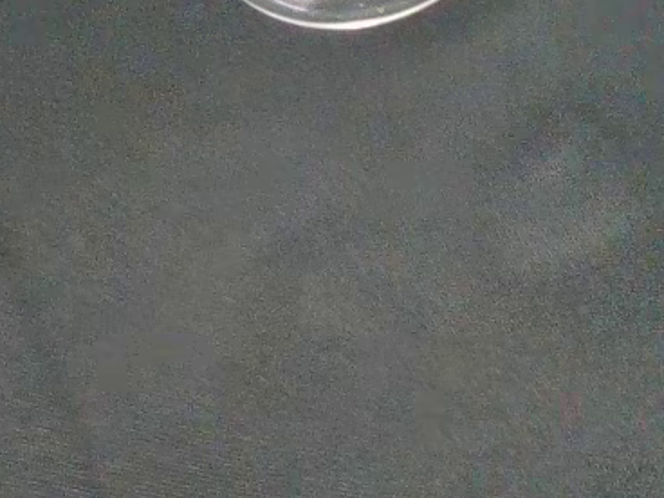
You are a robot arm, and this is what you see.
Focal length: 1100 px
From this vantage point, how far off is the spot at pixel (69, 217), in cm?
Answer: Around 22.8 cm.
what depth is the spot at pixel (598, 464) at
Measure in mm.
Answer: It's roughly 197 mm from the lens.
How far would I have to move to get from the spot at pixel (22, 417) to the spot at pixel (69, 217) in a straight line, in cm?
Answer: Looks like 4.5 cm.
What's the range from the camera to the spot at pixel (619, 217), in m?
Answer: Looks like 0.223 m.
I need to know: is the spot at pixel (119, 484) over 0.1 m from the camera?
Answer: yes
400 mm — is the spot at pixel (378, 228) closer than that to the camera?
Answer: yes
